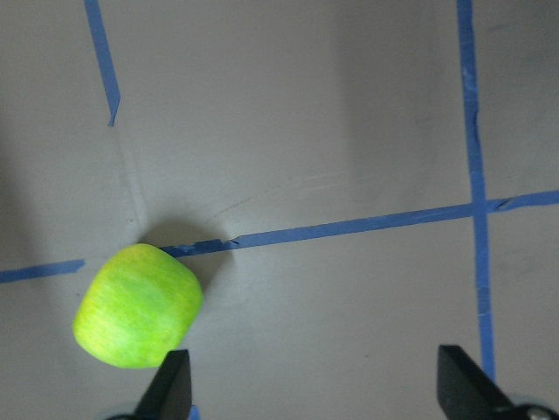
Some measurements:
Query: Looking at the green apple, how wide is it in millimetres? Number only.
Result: 68
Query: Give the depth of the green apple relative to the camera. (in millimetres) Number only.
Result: 261
